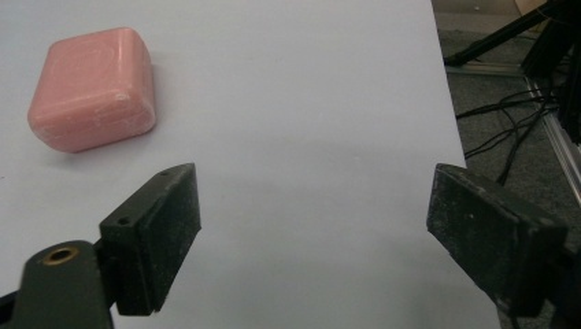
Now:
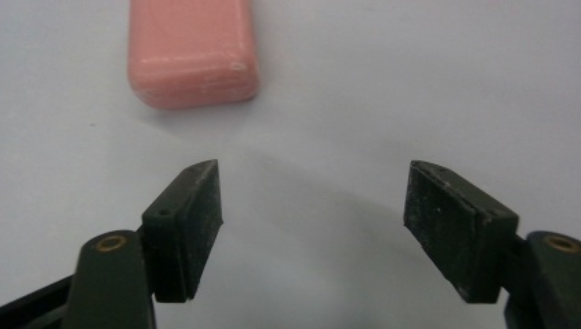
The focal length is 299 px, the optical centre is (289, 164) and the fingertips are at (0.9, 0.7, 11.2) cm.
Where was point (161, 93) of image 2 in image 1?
[58, 130]
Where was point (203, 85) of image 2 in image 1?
[95, 118]
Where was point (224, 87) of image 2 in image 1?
[115, 118]
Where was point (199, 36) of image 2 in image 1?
[92, 82]
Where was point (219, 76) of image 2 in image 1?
[107, 106]
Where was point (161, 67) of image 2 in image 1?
[56, 108]
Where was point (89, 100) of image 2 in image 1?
[3, 159]
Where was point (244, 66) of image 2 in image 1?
[127, 96]
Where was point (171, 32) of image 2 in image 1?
[70, 83]
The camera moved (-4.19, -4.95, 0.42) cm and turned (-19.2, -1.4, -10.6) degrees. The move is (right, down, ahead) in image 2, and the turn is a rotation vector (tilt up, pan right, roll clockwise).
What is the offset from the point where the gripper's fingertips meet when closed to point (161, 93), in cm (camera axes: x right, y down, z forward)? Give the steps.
Same point in image 1: (58, 130)
Lens distortion: small
Without the rotation = (58, 130) rotated by (19.2, 1.4, 10.6) degrees = (62, -26)
Shift in y = -26 - 93 = -119 px
Pixels from centre = -26 - 164 = -190 px
Depth = (focal length * move down - pixels from centre * move ahead) / shift = (299 * (-4.95) - (-190) * 0.42) / (-119) = (-1480.05 - (-79.8)) / (-119) = -1400.25 / (-119) = 11.8 cm
Right of the camera = (x - centre x) * depth / focal length = (161 - 289) * 11.8 / 299 = -5.1 cm
Down from the camera = (y - centre y) * depth / focal length = (93 - 164) * 11.8 / 299 = -2.8 cm
Offset = (right, down, depth) - fingertips = (-5.1, -2.8, 11.8) - (0.9, 0.7, 11.2) = (-6.0, -3.5, 0.6) cm
Would closing now pinch that exact spot? no
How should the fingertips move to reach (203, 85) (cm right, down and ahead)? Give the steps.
Same point in image 1: (95, 118)
Lens distortion: small
Without the rotation = (95, 118) rotated by (19.2, 1.4, 10.6) degrees = (102, -33)
Shift in y = -33 - 85 = -118 px
Pixels from centre = -33 - 164 = -197 px
Depth = (focal length * move down - pixels from centre * move ahead) / shift = (299 * (-4.95) - (-197) * 0.42) / (-118) = (-1480.05 - (-82.74)) / (-118) = -1397.31 / (-118) = 11.8 cm
Right of the camera = (x - centre x) * depth / focal length = (203 - 289) * 11.8 / 299 = -3.4 cm
Down from the camera = (y - centre y) * depth / focal length = (85 - 164) * 11.8 / 299 = -3.1 cm
Offset = (right, down, depth) - fingertips = (-3.4, -3.1, 11.8) - (0.9, 0.7, 11.2) = (-4.3, -3.8, 0.6) cm
Would closing now pinch that exact spot? no
